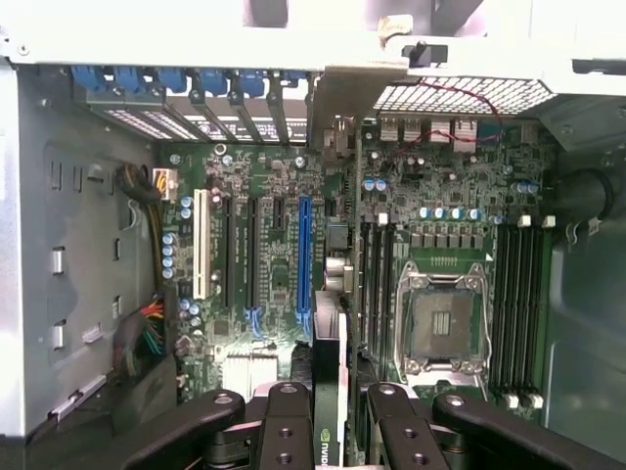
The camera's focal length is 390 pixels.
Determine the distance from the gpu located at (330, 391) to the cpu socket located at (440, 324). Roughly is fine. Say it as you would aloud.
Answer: nine inches
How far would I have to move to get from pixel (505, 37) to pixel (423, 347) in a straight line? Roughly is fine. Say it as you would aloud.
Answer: eleven inches
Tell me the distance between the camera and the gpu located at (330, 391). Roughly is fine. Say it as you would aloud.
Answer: five inches
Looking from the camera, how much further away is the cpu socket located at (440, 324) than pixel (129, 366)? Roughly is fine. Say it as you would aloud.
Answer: three inches
